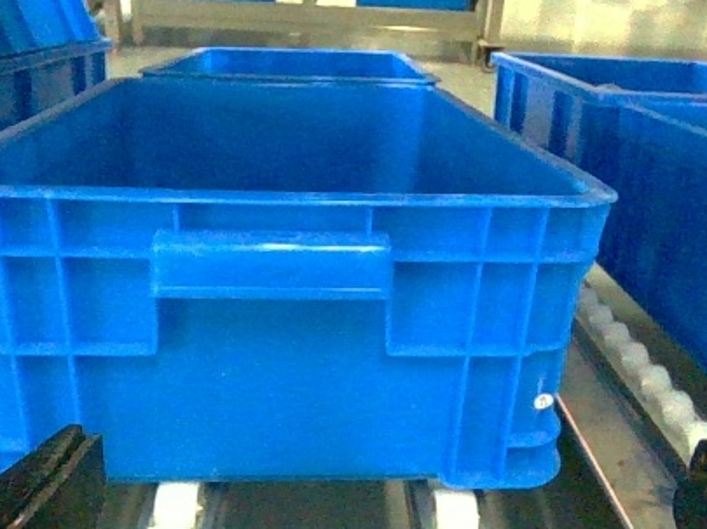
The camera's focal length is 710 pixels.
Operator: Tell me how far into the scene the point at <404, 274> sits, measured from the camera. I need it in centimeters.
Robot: 32.2 centimeters
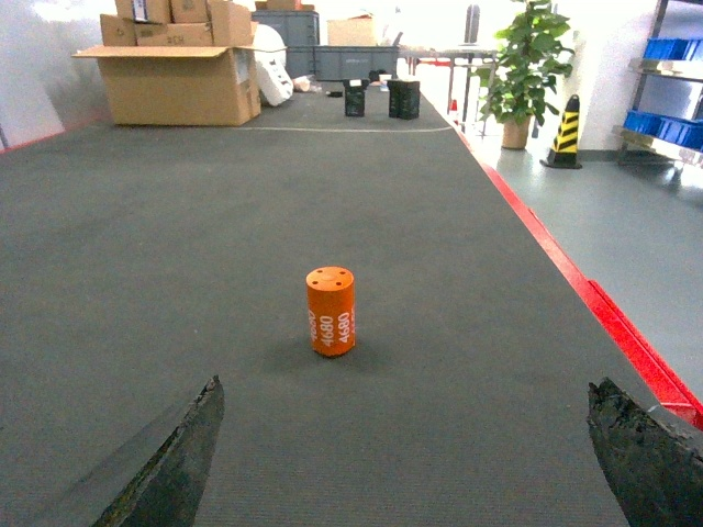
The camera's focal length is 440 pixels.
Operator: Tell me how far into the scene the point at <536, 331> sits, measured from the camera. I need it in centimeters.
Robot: 47.2 centimeters
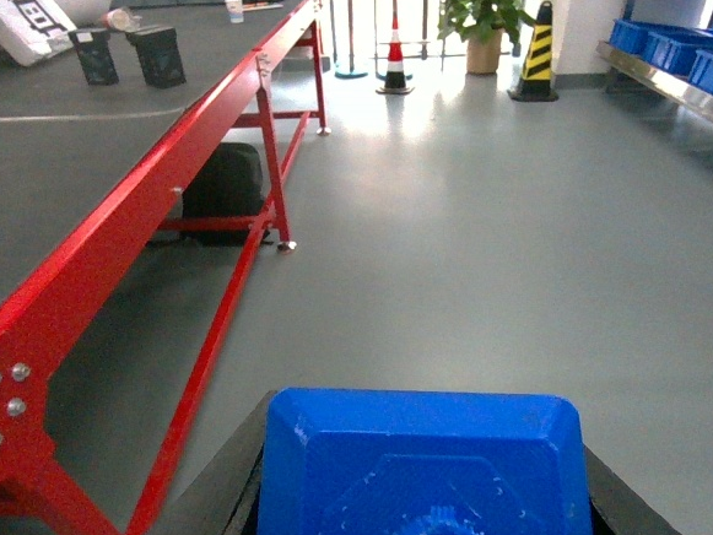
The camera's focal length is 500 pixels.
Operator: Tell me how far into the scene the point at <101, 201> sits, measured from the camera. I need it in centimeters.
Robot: 78.0 centimeters
